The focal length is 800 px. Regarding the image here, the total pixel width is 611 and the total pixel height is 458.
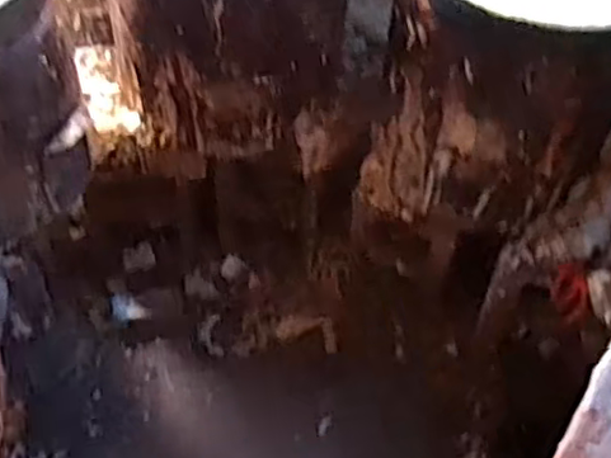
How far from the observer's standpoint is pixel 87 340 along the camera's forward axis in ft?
5.26

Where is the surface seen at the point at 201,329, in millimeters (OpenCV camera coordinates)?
(-199, 189, 1602)

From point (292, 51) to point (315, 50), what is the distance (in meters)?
0.05

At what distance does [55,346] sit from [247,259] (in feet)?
1.29

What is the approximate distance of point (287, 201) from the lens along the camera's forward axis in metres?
1.63

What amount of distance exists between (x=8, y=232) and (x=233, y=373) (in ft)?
1.98

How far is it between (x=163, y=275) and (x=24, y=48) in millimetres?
761

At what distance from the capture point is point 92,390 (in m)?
1.52

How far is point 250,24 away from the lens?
1072 millimetres

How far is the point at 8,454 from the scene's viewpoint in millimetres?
1469

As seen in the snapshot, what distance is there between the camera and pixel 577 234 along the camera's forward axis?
48.60 inches

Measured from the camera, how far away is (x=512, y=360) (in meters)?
1.39

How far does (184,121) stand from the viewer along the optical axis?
1234mm

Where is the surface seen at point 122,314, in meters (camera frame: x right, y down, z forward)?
(-0.340, 0.154, 1.553)

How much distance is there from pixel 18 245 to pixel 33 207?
0.07m

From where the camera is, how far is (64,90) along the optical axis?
1093mm

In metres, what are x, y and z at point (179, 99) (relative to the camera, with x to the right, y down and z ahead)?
(-0.186, -0.196, 1.199)
